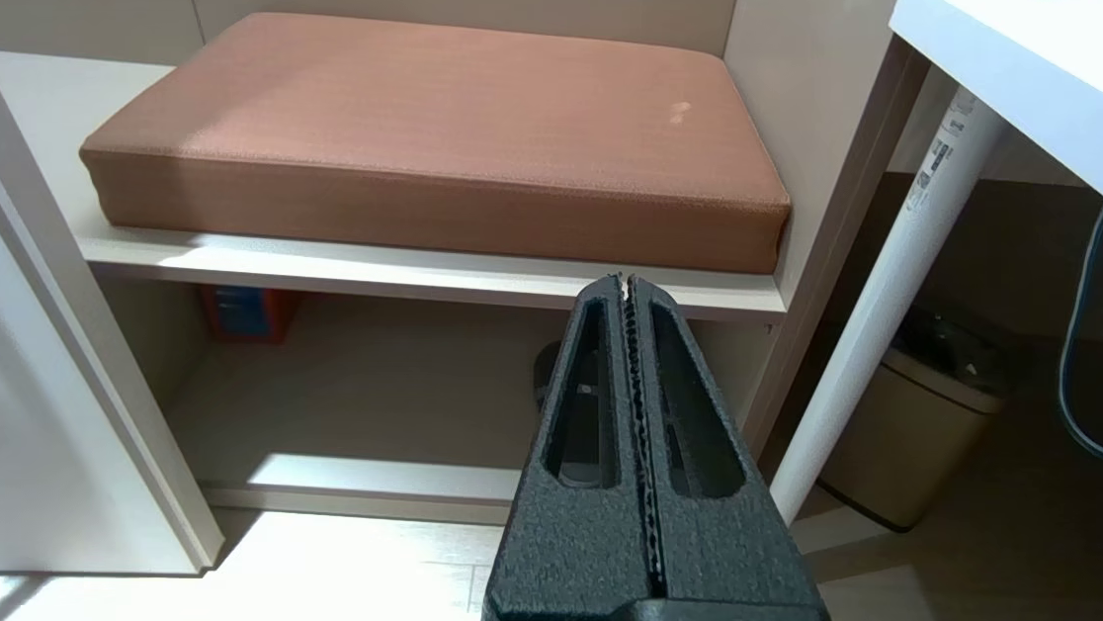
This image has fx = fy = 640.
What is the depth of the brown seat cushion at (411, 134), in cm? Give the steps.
Real size ≈ 66.0 cm
Opposite edges: (116, 113), (770, 161)
Size in the image = sqrt((770 - 116)^2 + (161 - 113)^2) = 656 px
Depth = focal length * real size / size in the image = 640 * 66.0 / 656 = 64.4 cm
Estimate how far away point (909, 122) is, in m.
0.491
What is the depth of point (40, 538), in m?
0.735
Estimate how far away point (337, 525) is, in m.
0.870
